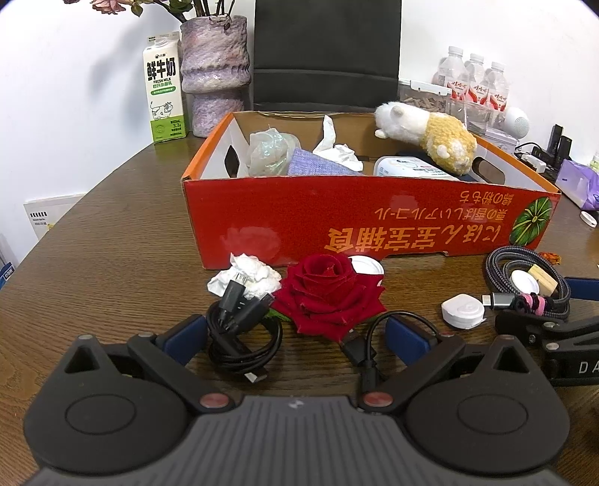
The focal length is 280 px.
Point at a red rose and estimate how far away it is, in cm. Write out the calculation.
Position in the image: (323, 294)
Opposite edges: (287, 274), (366, 318)
Apparent span = sqrt((366 - 287)^2 + (318 - 274)^2) = 90 px
Actual span ≈ 4.9 cm
Depth = focal length * actual span / apparent span = 280 * 4.9 / 90 = 15.2 cm
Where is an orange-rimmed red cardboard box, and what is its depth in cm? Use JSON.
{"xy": [279, 220], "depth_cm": 17.2}
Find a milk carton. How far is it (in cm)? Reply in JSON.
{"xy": [161, 54], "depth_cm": 39.2}
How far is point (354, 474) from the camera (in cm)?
3.7
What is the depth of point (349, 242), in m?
0.188
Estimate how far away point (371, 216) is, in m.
0.175
